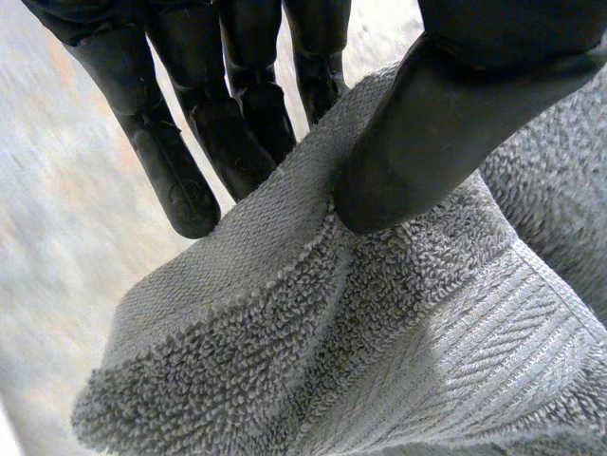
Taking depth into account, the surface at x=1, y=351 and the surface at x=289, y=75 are 62.5 cm apart.
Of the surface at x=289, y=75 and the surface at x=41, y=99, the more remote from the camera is the surface at x=289, y=75.
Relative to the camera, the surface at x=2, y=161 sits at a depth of 52.0 cm.
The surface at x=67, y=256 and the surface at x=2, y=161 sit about 15.7 cm from each other.
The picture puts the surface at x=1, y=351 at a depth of 52.1 cm.
